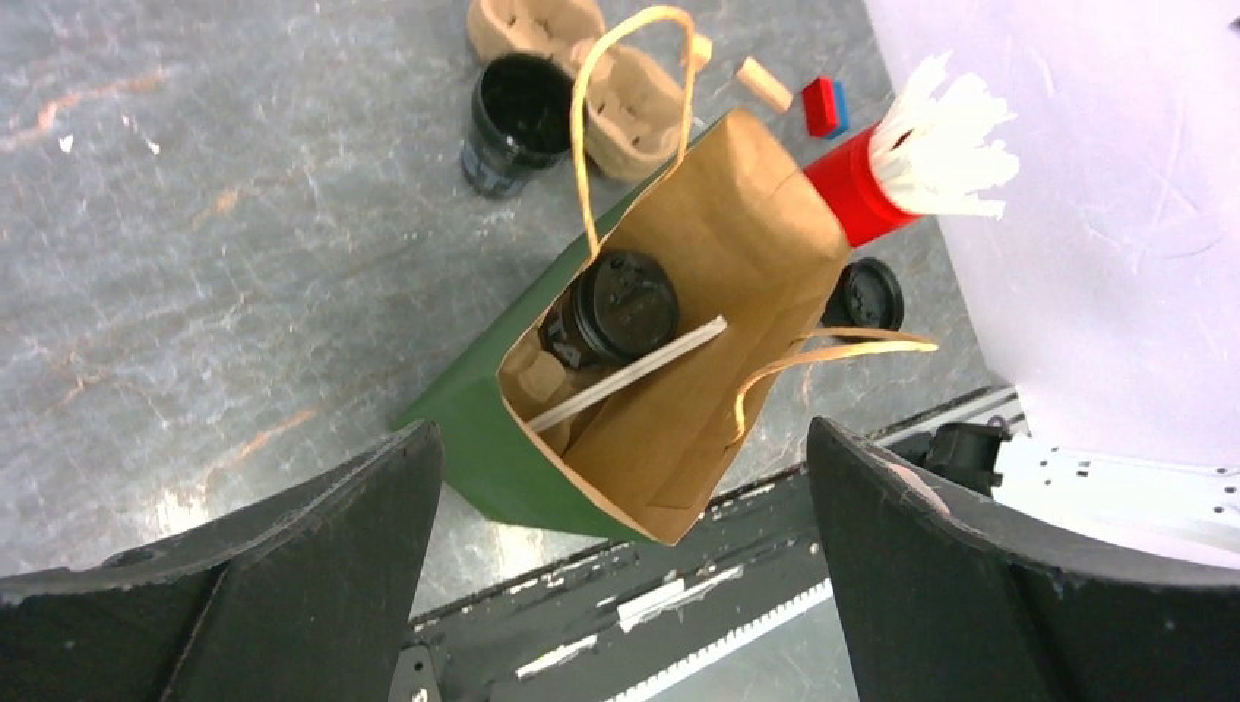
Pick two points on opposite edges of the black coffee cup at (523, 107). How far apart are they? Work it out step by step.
True size: about 11.3 cm
Edges: (505, 197), (534, 55)
Size in pixels = sqrt((534 - 505)^2 + (197 - 55)^2) = 145 px
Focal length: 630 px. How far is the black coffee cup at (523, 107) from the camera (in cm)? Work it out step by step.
Depth = focal length * true size / size in pixels = 630 * 11.3 / 145 = 49.1 cm
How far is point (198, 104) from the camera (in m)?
0.466
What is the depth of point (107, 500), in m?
0.396
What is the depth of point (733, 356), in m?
0.384
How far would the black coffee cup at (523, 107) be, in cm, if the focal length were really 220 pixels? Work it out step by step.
Depth = focal length * true size / size in pixels = 220 * 11.3 / 145 = 17.1 cm
